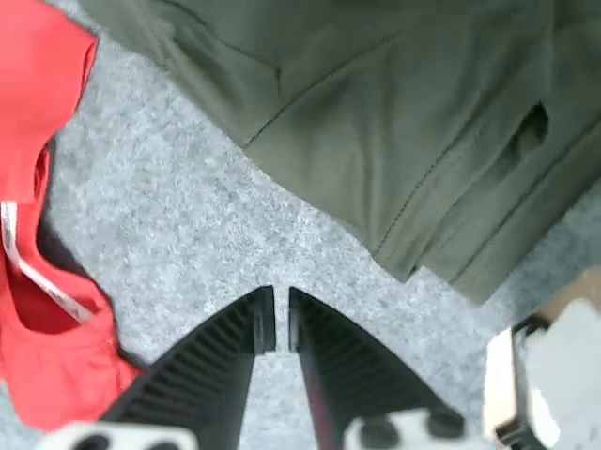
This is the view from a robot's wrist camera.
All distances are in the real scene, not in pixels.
How far from pixel (x=531, y=395) is pixel (x=88, y=145)?
Answer: about 269 mm
Does pixel (x=88, y=145) fall at a range of less than 410 mm from the camera? Write 1 for yes and 0 for no.
Answer: 1
Would pixel (x=357, y=220) be more than 400 mm from the camera in this shot? Write 1 for yes and 0 for no.
Answer: 0
Distance, pixel (x=502, y=38) to pixel (x=536, y=281)?
Answer: about 114 mm
